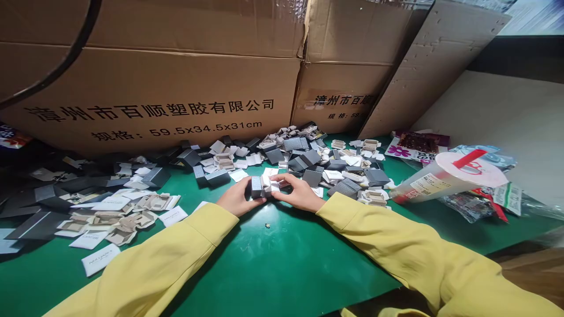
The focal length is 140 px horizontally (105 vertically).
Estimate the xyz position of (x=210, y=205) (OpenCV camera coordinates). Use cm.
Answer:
(-14.2, 12.3, 28.2)

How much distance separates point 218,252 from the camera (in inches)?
9.96

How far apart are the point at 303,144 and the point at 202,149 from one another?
31.5 cm

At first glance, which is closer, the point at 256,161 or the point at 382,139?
the point at 256,161

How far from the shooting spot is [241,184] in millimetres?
303

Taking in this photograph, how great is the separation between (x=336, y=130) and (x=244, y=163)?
38.5 cm

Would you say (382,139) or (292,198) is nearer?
(292,198)

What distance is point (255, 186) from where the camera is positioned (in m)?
0.292

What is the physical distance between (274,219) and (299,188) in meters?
0.108

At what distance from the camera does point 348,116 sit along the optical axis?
0.530m

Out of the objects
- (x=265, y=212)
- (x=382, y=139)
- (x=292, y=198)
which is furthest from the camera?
(x=382, y=139)

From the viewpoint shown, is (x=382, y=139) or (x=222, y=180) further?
(x=382, y=139)

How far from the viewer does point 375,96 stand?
1.550 ft

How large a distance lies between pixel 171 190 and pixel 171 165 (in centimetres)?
10.0

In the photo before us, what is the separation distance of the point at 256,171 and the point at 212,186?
122 millimetres

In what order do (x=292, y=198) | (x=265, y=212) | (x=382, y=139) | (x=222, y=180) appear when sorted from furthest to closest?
(x=382, y=139) > (x=222, y=180) > (x=265, y=212) > (x=292, y=198)

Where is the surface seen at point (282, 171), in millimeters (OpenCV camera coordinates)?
(2, 48, 413)

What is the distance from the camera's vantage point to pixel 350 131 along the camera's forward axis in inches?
22.33

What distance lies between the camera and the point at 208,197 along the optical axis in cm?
33.5

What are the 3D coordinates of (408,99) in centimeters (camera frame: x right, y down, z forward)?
(44.9, -28.2, 49.9)

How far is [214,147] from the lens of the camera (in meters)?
0.430

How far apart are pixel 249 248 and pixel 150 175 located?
0.302m

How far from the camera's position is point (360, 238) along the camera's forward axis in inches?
9.92
